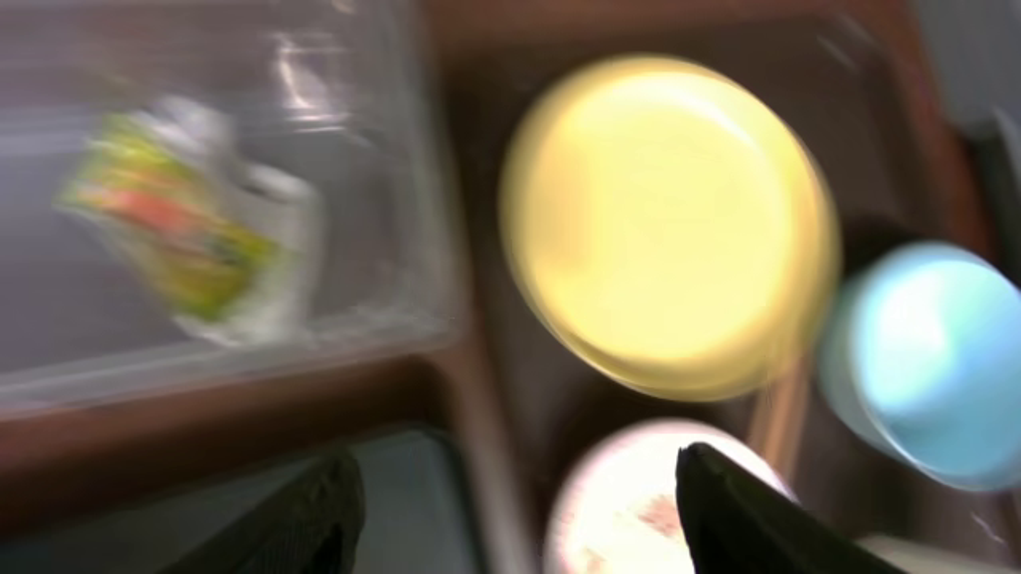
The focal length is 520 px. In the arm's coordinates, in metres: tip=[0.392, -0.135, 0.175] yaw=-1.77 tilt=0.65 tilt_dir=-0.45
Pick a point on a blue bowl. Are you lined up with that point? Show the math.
Blue bowl: pixel (919, 349)
Where the gripper would land if lowered vertically: (448, 409)
Error right in the picture ~ 0.285 m
Error up in the picture ~ 0.035 m
Picture right, in the arm's axes = (cos(yaw), sin(yaw)) = (cos(-1.77), sin(-1.77)) = (-0.198, -0.980)
Picture up, in the arm's axes = (-sin(yaw), cos(yaw)) = (0.980, -0.198)
Move = error right * picture right + error up * picture up = 0.285 * (-0.198, -0.980) + 0.035 * (0.980, -0.198) = (-0.022, -0.286) m
Goal = tip + move = (0.392, -0.135) + (-0.022, -0.286) = (0.370, -0.421) m
Length of the move = sqrt((-0.022)**2 + (-0.286)**2) = 0.287 m
Lined up (within 0.02 m)? 0.287 >= 0.02, so no
